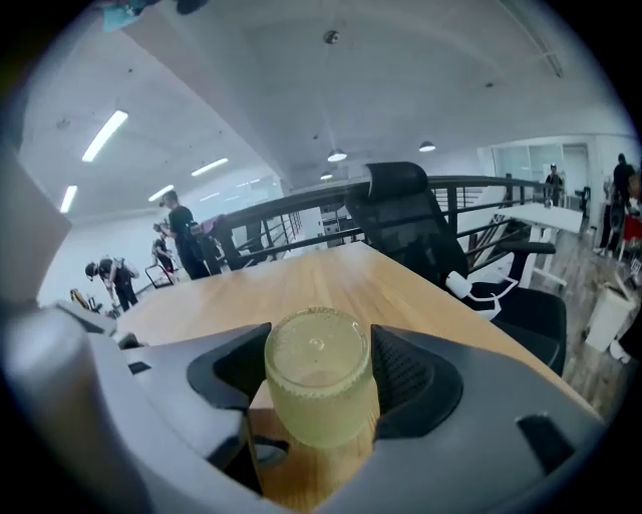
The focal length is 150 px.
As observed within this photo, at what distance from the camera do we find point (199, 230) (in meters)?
0.724

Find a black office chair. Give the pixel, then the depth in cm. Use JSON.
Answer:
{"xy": [411, 231], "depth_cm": 60.9}

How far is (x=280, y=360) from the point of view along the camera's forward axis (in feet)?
0.237

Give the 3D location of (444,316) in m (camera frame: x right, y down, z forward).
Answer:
(0.200, 0.102, 0.195)

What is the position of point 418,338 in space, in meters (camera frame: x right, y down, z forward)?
(0.048, 0.042, 0.061)

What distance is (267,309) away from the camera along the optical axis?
0.335 metres

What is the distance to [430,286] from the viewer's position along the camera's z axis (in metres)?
0.277

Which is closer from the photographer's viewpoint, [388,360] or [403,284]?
[388,360]

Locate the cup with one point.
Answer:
(318,387)

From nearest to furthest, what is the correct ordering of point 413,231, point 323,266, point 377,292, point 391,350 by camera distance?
point 391,350
point 377,292
point 323,266
point 413,231

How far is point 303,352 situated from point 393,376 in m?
0.051

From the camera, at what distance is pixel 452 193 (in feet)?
2.659

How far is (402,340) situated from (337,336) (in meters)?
0.036

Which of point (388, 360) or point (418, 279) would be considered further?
point (418, 279)

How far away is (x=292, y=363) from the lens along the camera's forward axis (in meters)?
0.072

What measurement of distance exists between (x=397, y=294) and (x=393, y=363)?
0.253m

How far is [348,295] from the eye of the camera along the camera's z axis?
12.83 inches

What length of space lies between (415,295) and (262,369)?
0.294m

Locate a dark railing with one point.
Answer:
[291,212]

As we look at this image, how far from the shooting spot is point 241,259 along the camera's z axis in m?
0.837
